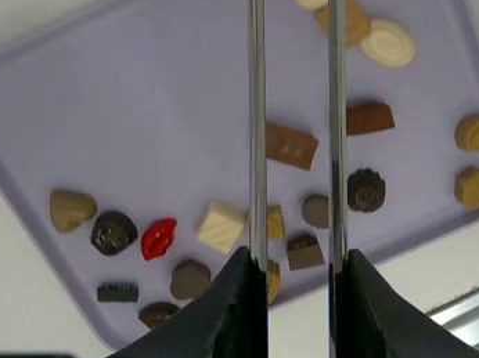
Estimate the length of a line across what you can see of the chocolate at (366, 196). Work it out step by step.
True size ≈ 2.8 cm
Opposite edges: (366, 169), (366, 212)
Size in pixels = 212 − 169 = 43 px
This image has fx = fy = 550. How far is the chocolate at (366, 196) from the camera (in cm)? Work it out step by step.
Depth = focal length × true size / size in pixels = 550 × 2.8 / 43 = 35.8 cm
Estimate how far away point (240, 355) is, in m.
0.099
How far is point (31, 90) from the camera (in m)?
0.327
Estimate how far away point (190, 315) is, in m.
0.097
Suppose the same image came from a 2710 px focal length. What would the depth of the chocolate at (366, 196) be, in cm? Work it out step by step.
Depth = focal length × true size / size in pixels = 2710 × 2.8 / 43 = 176.5 cm
